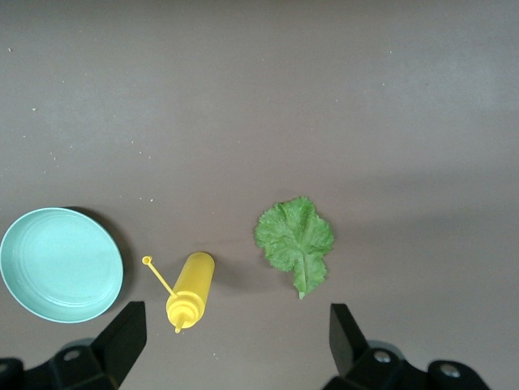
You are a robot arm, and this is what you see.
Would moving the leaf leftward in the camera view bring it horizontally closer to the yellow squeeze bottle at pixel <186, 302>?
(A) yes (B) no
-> A
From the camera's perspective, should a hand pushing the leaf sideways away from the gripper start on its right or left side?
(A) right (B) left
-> B
